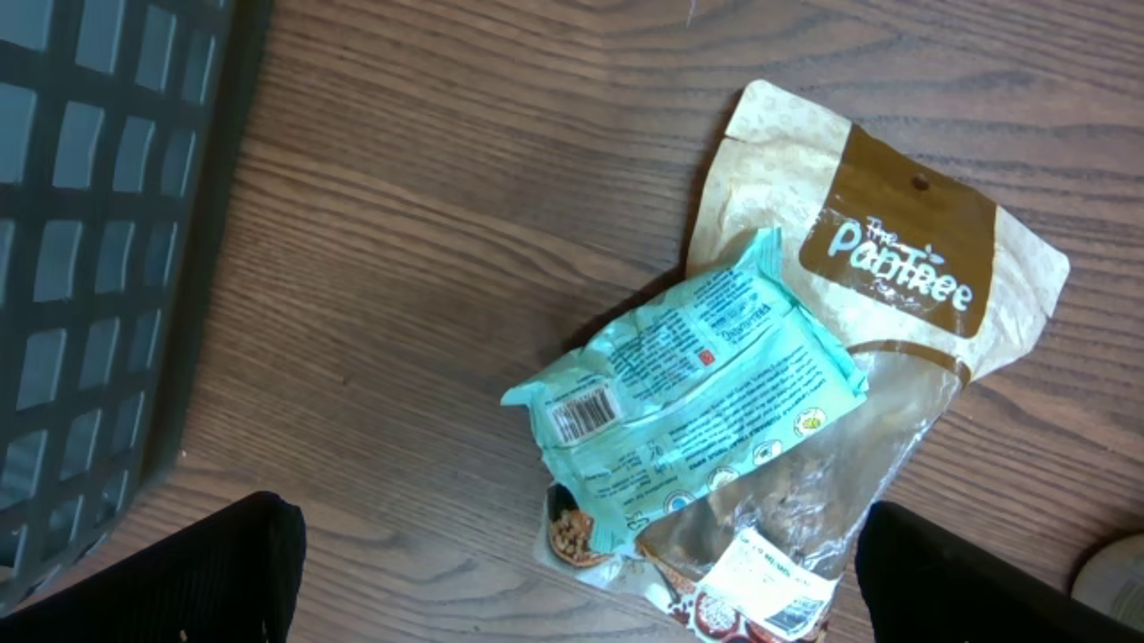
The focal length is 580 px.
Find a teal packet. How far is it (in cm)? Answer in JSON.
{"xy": [708, 381], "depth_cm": 21.8}
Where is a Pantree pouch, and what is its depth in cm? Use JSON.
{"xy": [919, 270], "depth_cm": 21.0}
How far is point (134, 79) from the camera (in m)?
0.186
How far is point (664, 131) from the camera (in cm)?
25.0
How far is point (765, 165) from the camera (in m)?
0.220
